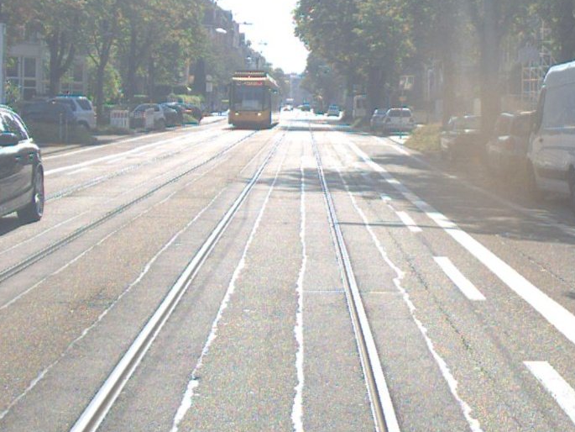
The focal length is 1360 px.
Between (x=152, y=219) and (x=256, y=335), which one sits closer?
(x=256, y=335)

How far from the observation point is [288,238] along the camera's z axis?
1568cm

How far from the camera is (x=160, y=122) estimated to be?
7907 centimetres

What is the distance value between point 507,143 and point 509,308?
2076 centimetres

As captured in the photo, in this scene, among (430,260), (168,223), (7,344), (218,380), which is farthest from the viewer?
(168,223)

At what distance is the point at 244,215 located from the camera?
62.3ft

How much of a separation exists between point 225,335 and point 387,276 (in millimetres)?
3510

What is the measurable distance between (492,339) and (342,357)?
4.11 feet

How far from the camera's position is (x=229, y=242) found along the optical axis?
15.2m

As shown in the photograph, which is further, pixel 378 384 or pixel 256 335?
pixel 256 335

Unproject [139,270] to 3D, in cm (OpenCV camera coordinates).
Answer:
(-133, 46, 1234)

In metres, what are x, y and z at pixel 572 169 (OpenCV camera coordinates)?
(4.69, -0.73, 22.18)

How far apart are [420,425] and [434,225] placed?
1099 centimetres

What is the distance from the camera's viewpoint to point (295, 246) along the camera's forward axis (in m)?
14.8

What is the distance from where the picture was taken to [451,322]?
960 centimetres

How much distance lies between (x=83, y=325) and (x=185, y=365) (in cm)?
157

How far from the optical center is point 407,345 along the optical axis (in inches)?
349

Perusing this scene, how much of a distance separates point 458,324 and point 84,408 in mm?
3530

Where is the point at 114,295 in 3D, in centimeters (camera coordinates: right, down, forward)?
(-135, 59, 1079)

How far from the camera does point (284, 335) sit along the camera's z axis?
890 cm

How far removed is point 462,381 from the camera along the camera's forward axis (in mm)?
7450

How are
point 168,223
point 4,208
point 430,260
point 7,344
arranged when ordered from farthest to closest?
point 168,223, point 4,208, point 430,260, point 7,344

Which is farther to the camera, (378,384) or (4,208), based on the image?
(4,208)
